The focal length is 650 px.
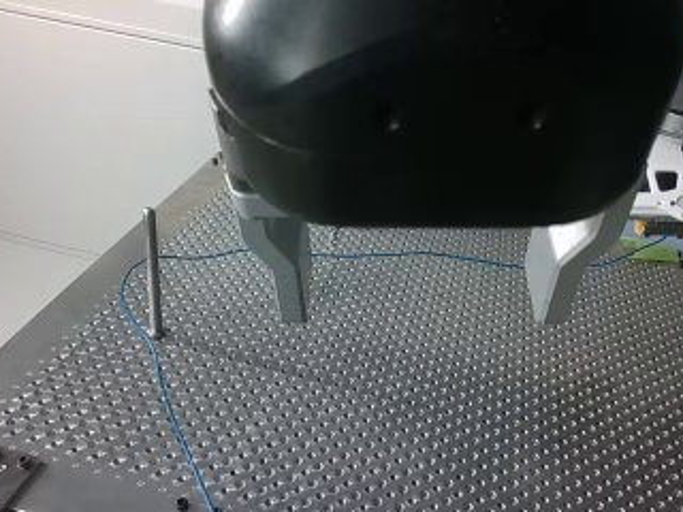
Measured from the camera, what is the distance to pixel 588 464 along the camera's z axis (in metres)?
0.630

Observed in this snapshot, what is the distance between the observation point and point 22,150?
6.089 feet

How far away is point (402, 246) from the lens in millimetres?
947

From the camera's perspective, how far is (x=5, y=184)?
1.936 m

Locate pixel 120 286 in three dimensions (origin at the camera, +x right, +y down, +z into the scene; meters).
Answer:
(-0.264, 0.037, 0.792)

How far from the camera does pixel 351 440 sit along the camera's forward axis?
2.053ft

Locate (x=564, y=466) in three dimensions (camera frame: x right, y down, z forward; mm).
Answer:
(220, 208, 626)

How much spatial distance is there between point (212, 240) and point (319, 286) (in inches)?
6.86

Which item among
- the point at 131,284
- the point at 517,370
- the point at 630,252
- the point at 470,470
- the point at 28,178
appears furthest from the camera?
the point at 28,178

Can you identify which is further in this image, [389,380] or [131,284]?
[131,284]

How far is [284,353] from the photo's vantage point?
0.722 metres

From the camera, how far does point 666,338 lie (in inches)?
32.51

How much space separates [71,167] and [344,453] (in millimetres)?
1499

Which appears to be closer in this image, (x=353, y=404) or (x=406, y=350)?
(x=353, y=404)

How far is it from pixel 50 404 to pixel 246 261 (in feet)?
1.030

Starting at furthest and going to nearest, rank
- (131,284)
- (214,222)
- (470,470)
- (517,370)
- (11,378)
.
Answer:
(214,222) → (131,284) → (517,370) → (11,378) → (470,470)

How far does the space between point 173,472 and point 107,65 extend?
1.327m

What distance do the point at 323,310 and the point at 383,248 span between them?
0.581 ft

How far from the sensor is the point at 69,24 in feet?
5.306

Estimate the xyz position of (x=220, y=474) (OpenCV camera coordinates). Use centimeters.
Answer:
(-10.7, 19.5, 57.8)

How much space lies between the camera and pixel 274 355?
71.8 cm

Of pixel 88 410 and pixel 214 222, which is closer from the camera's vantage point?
pixel 88 410

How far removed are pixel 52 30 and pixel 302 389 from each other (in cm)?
135.2
